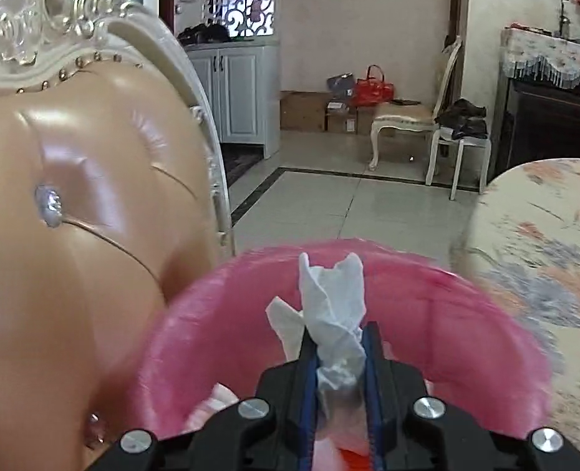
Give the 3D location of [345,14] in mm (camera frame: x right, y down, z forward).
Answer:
(513, -2336, 3557)

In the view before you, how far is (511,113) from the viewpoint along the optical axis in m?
2.02

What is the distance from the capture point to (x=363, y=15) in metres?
3.50

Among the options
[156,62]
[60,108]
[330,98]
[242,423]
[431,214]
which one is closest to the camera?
[242,423]

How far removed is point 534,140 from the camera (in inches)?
78.08

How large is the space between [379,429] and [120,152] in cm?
24.7

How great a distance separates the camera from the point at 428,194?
2522mm

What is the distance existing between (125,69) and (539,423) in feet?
1.37

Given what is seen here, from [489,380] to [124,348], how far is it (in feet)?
0.75

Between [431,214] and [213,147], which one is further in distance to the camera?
[431,214]

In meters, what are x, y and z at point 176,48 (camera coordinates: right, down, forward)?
(-0.143, -0.223, 0.413)

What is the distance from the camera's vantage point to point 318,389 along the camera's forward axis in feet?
0.30

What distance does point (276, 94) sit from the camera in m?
3.23

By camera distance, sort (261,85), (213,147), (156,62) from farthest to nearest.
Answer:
(261,85) > (213,147) > (156,62)

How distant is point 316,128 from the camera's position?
3986 millimetres

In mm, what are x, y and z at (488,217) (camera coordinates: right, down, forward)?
(259, -25, 459)

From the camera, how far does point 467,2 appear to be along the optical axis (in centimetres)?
216.6

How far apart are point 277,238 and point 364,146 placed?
187.8cm

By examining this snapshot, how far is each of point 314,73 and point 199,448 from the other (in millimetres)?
4297

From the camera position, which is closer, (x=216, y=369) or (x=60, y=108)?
(x=60, y=108)

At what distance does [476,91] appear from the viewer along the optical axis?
2.37 metres

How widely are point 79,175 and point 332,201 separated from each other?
88.94 inches

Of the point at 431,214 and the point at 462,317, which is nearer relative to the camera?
the point at 462,317
